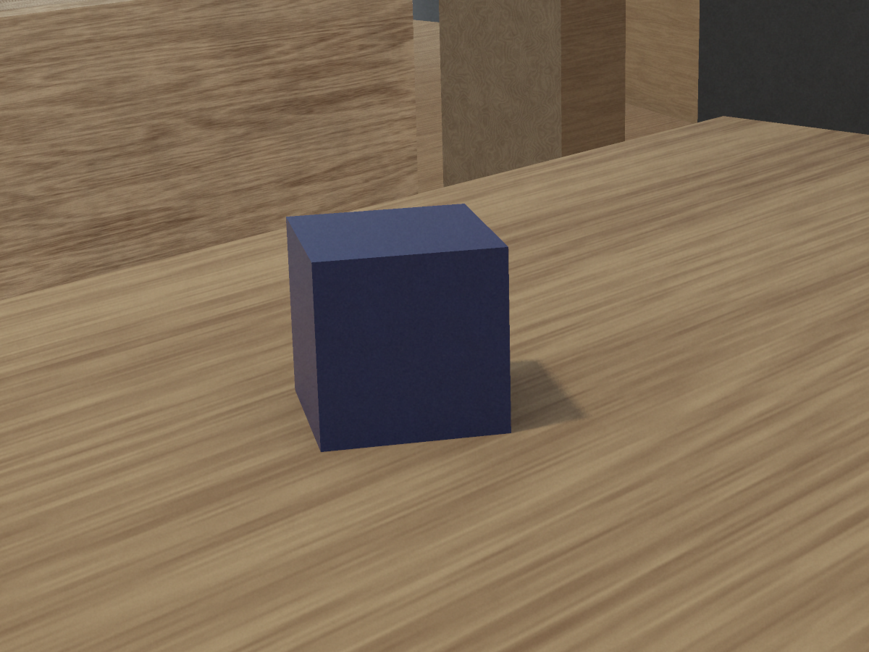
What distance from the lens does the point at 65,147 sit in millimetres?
1357

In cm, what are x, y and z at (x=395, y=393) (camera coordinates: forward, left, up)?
(34.1, 0.8, -1.3)

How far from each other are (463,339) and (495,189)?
0.727ft

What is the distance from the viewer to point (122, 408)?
1.210 feet

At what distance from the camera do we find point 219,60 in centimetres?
145.0

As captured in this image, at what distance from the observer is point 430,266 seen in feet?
1.099

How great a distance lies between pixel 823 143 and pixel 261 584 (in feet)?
1.251

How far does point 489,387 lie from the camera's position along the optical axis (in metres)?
0.345

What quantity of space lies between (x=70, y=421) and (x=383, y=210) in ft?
0.256

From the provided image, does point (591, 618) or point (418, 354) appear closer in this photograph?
point (591, 618)

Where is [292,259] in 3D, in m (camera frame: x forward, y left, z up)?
(0.361, 0.029, 0.014)

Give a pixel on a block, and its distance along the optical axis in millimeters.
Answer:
[400, 326], 337 millimeters

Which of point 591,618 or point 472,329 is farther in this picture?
point 472,329

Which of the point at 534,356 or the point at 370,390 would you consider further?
the point at 534,356

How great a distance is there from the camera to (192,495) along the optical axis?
0.322 meters

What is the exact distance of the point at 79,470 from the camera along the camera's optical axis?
0.335m

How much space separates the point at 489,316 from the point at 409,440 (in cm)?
2.9

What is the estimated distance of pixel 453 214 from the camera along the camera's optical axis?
363mm
